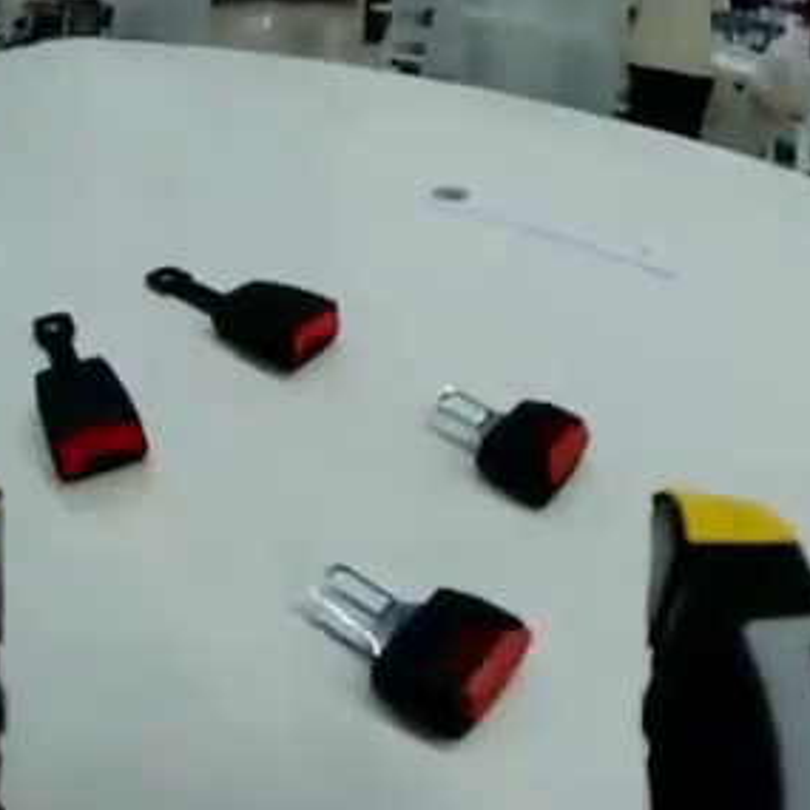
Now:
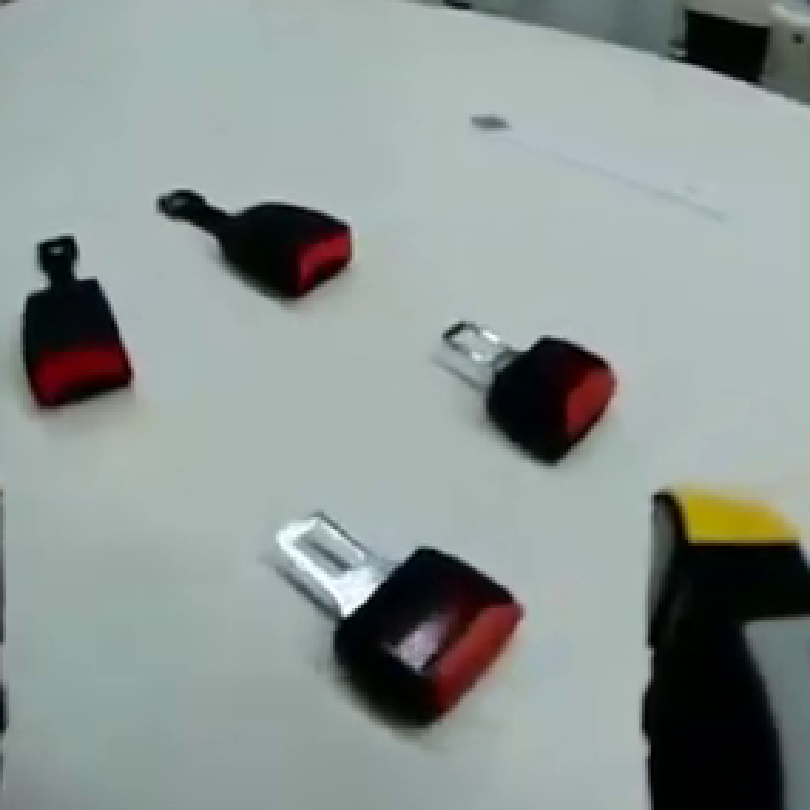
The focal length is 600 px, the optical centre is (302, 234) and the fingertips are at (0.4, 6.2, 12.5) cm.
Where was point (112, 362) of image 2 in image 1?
[130, 438]
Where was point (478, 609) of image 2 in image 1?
[497, 635]
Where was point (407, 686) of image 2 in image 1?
[439, 707]
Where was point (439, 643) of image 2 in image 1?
[464, 668]
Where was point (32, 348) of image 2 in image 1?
[51, 425]
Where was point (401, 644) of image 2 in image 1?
[431, 672]
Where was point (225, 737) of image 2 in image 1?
[282, 766]
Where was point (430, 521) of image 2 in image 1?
[438, 567]
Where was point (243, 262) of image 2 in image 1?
[236, 338]
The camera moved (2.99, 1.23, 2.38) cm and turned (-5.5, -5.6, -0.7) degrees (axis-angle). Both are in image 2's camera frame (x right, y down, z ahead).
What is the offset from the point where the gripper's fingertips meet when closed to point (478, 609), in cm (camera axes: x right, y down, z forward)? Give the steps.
Match in image 1: (497, 635)
Lens distortion: too large to triangulate
Depth by eye ≈ 15.1 cm
Right of the camera ≈ 5.4 cm
Down from the camera ≈ 11.4 cm
Offset = (right, down, depth) − fingertips = (5.4, 11.4, 15.1) − (0.4, 6.2, 12.5) = (5.0, 5.2, 2.6) cm
Between the fingers? no
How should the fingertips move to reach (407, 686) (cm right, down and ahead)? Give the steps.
Match in image 1: (439, 707)
Lens distortion: too large to triangulate
Depth by eye ≈ 13.6 cm
Right of the camera ≈ 3.1 cm
Down from the camera ≈ 13.2 cm
Offset = (right, down, depth) − fingertips = (3.1, 13.2, 13.6) − (0.4, 6.2, 12.5) = (2.7, 7.0, 1.1) cm
Between the fingers? no
